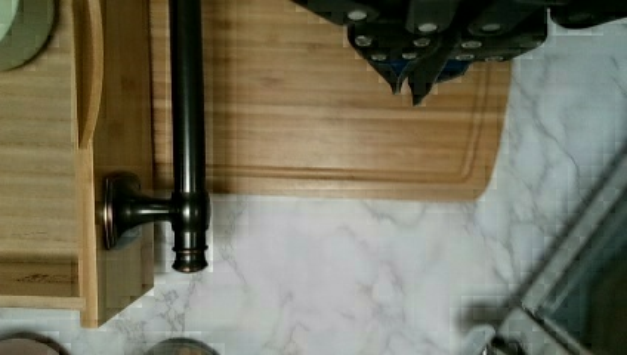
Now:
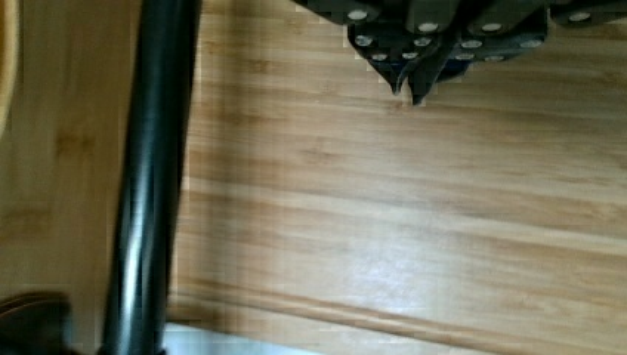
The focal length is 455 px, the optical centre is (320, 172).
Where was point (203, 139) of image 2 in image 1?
hidden
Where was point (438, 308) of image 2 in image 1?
[346, 160]
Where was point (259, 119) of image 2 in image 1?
[230, 59]
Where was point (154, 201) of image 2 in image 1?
[192, 110]
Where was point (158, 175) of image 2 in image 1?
[192, 96]
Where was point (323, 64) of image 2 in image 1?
[266, 23]
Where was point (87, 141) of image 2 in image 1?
[130, 82]
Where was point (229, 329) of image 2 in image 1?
[228, 189]
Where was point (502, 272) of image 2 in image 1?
[378, 136]
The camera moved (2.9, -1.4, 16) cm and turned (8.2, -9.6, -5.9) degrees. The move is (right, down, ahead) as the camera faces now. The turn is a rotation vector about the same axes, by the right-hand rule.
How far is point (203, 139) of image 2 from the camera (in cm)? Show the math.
In image 1: hidden, so can't triangulate
Depth: about 24.2 cm
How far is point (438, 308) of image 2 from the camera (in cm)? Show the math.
In image 1: (346, 160)
Lens distortion: small
Without the rotation = (346, 160) rotated by (-8.2, 9.6, 5.9) degrees = (422, 233)
Disparity in y = 233 - 308 = -75 px
Pixels from centre = 233 - 172 = 61 px
Depth = (focal length * move down - pixels from centre * move ahead) / disparity = (455 * (-1.4) - 61 * 16) / (-75) = (-637 - 976) / (-75) = -1613 / (-75) = 21.5 cm
